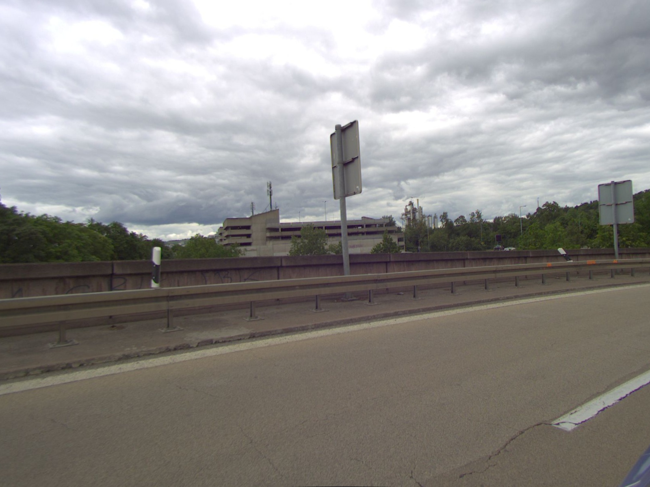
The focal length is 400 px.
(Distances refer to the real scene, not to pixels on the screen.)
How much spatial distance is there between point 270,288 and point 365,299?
276 cm

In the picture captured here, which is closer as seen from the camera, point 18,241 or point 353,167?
point 353,167

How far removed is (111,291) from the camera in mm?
5376

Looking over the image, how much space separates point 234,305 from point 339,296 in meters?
2.46

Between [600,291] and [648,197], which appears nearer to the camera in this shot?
[600,291]

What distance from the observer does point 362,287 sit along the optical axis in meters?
7.83

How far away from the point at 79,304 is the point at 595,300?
10006mm

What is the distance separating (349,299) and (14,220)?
51.0 m

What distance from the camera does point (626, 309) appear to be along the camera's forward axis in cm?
785

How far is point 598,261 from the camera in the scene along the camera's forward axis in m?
12.7

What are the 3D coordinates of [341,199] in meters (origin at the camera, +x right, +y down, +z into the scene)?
(0.36, -0.94, 8.84)

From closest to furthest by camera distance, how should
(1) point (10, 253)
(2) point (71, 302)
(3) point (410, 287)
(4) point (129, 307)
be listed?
1. (2) point (71, 302)
2. (4) point (129, 307)
3. (3) point (410, 287)
4. (1) point (10, 253)

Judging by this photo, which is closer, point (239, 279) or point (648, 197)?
point (239, 279)

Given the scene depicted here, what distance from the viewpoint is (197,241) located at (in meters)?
52.5

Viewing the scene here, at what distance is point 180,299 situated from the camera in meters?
5.90

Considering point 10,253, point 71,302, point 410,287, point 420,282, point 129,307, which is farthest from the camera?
point 10,253

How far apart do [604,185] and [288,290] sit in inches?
592

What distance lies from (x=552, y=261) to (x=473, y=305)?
4.80 m

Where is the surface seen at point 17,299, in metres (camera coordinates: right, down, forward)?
(-3.50, 0.61, 4.79)

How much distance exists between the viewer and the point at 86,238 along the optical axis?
67316 millimetres

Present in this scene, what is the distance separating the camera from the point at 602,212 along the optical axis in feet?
51.6

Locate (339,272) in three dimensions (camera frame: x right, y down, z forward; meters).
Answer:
(0.33, 0.62, 9.15)

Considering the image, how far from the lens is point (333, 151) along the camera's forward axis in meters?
9.57
